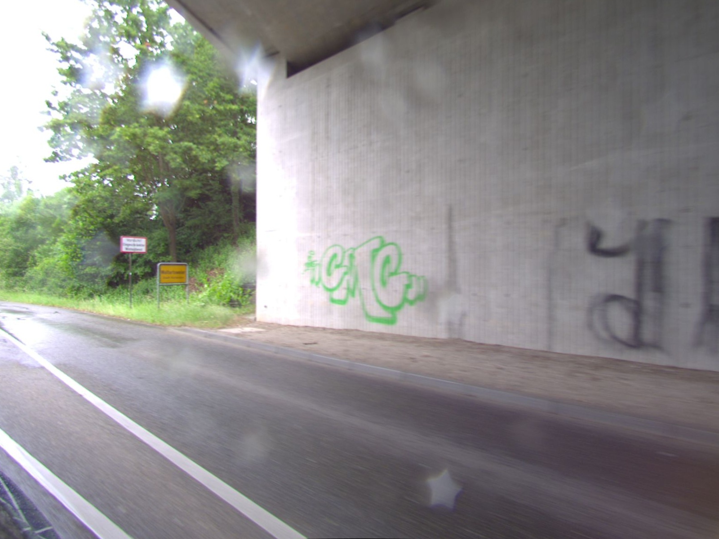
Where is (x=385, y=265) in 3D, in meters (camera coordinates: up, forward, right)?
(0.09, 9.58, 0.56)

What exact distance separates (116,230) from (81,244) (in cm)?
197

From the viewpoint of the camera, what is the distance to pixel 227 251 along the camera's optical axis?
22.7 m

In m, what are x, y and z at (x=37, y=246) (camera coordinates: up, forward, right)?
(1.60, 32.20, -23.04)

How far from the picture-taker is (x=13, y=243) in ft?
100

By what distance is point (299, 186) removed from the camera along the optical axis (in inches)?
463

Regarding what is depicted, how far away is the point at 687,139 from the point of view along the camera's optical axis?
5.86 metres

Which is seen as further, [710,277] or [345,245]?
[345,245]

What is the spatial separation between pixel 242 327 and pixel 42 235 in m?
27.4

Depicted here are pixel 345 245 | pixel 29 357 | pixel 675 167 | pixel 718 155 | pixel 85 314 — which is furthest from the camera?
pixel 85 314

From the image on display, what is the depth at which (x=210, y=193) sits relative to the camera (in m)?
29.1

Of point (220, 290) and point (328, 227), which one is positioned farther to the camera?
point (220, 290)

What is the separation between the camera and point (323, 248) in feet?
36.0

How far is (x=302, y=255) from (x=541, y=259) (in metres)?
6.23

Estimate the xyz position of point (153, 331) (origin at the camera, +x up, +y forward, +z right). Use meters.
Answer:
(-1.57, 11.68, -5.34)

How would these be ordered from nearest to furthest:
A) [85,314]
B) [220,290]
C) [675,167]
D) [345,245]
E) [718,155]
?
[718,155] < [675,167] < [345,245] < [220,290] < [85,314]

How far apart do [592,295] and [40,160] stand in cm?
2136

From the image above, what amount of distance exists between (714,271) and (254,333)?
340 inches

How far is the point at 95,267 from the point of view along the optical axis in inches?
909

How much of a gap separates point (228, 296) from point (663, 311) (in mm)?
13043

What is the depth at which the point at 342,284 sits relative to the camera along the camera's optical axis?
10.5m

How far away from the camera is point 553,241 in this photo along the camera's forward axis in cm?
706

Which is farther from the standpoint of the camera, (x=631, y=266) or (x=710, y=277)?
(x=631, y=266)
